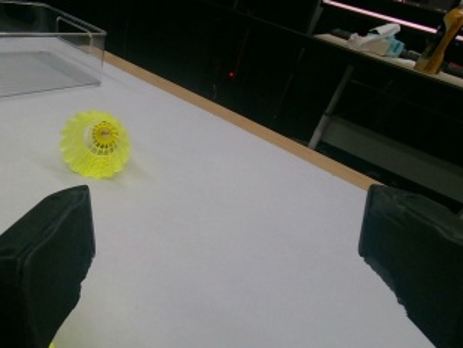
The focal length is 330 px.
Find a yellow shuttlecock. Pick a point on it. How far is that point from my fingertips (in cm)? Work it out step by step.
Where the fingertips would meet: at (223, 198), depth ≈ 11.2 cm
Yellow shuttlecock: at (94, 142), depth ≈ 30.4 cm
Ahead = object depth - fingertip depth = 30.4 - 11.2 = 19.2 cm
Right of the fingertips ≈ -10.5 cm
Down from the fingertips ≈ -4.1 cm
Straight-line distance = √(ahead² + right² + down²) = √(19.2² + (-10.5)² + (-4.1)²) = 22.3 cm
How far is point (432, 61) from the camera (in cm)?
110.3
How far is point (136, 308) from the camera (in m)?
0.211
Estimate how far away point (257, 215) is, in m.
0.325
